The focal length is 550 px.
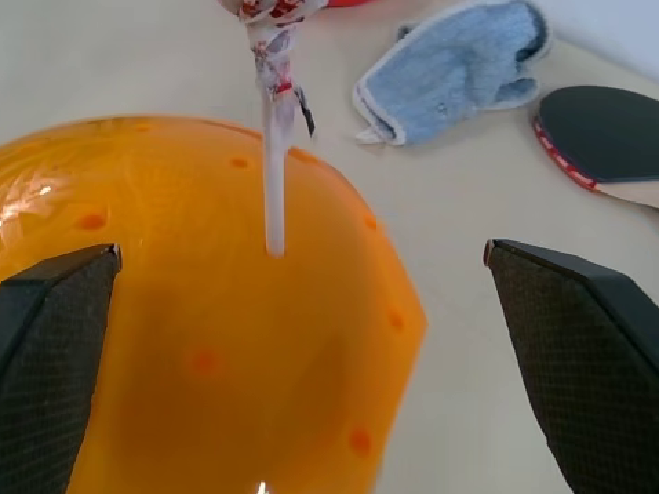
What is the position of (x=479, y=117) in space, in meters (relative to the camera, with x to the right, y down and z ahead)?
(0.120, -0.105, 0.446)

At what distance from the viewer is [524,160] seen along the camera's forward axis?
0.412 metres

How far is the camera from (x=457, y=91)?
0.450 m

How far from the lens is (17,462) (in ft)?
0.199

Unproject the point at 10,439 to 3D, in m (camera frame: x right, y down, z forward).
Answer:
(-0.036, 0.022, 0.059)

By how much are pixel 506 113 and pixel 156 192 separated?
0.380 metres

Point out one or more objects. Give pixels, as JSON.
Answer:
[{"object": "white stick", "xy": [272, 160]}]

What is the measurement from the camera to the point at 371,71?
1.478 feet

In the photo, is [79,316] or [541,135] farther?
[541,135]

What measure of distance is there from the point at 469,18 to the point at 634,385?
434 mm

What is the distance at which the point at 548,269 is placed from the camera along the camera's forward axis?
86 millimetres

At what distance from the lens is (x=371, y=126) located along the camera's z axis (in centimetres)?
42.5

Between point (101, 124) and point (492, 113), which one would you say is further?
point (492, 113)

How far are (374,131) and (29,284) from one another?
0.370m

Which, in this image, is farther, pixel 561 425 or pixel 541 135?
pixel 541 135

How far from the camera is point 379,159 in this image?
39.8 centimetres

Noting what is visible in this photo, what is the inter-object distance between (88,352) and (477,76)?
42.7 centimetres

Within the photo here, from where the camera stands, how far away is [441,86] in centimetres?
44.7
